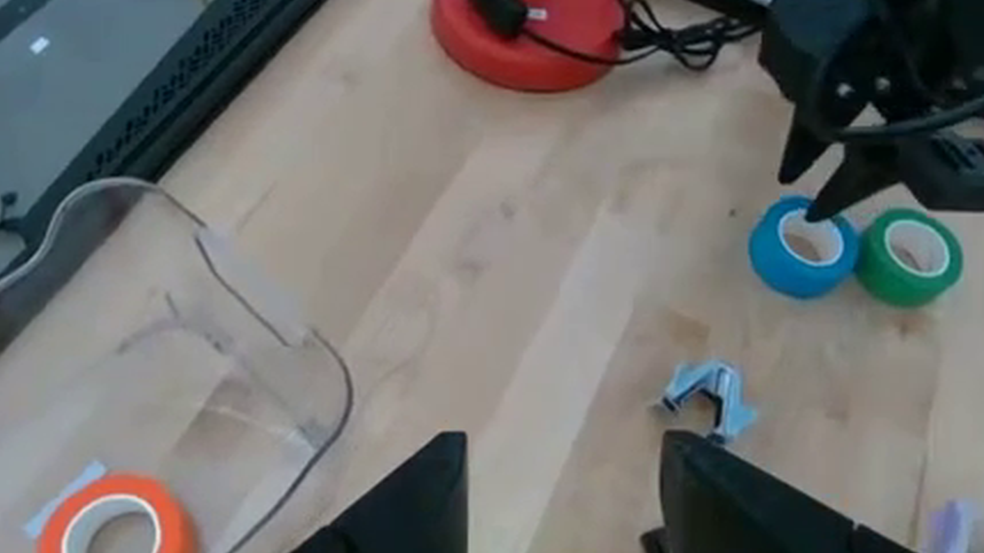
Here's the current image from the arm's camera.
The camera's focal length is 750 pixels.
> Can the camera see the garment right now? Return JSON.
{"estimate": false}
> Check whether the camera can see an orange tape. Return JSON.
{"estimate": true}
